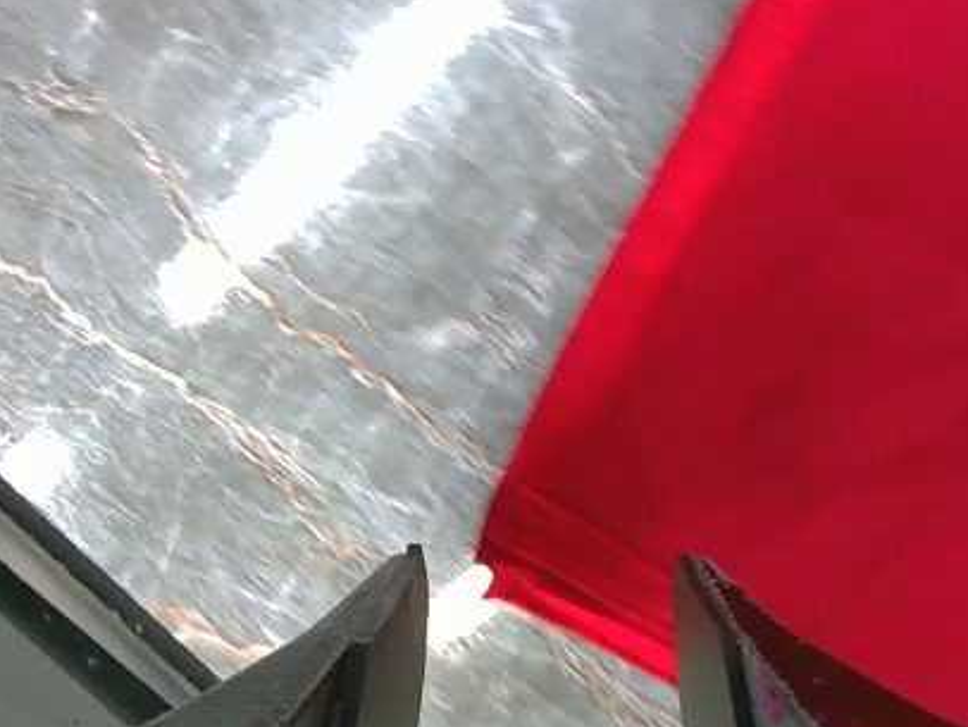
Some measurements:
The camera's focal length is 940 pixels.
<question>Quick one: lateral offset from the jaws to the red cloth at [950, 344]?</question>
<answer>Right by 0.066 m</answer>
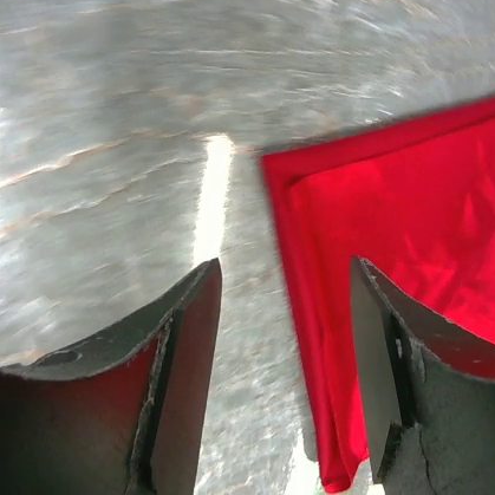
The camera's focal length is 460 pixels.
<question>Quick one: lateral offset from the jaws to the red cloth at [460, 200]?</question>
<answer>Right by 0.110 m</answer>
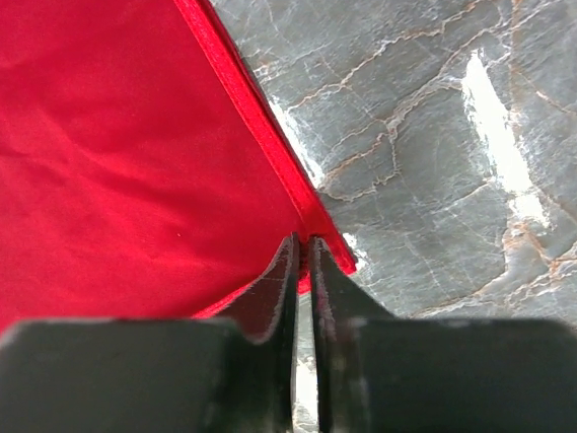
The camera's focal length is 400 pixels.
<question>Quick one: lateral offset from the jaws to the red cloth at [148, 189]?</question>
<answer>Left by 0.068 m</answer>
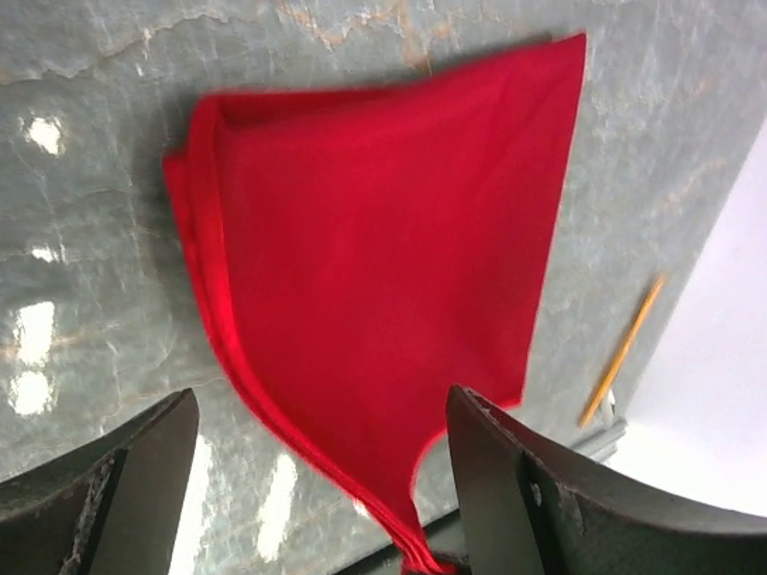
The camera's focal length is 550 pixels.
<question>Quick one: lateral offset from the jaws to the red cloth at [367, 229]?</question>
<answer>Right by 0.019 m</answer>
